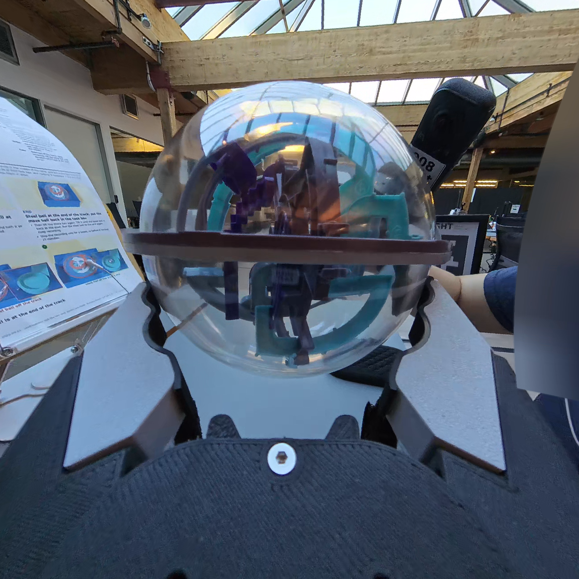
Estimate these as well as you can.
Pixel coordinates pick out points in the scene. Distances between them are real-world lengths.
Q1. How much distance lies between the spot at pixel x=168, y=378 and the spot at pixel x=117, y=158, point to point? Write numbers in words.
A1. six thousand five hundred twenty-one millimetres

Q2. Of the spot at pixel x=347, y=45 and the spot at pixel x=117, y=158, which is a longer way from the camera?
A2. the spot at pixel x=117, y=158

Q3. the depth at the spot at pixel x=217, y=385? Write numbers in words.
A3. four hundred fifty-three millimetres

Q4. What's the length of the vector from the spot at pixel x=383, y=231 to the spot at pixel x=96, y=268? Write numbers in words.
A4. five hundred twenty-six millimetres

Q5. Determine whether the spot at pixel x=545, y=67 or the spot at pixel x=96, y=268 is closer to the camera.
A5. the spot at pixel x=96, y=268

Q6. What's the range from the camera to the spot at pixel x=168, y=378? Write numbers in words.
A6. seventy-one millimetres

